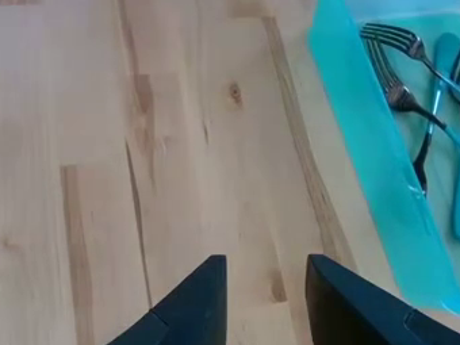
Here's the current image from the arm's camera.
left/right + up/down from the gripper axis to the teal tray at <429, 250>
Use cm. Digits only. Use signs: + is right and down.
[10.4, 6.0]
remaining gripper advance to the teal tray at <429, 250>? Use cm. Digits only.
13.5
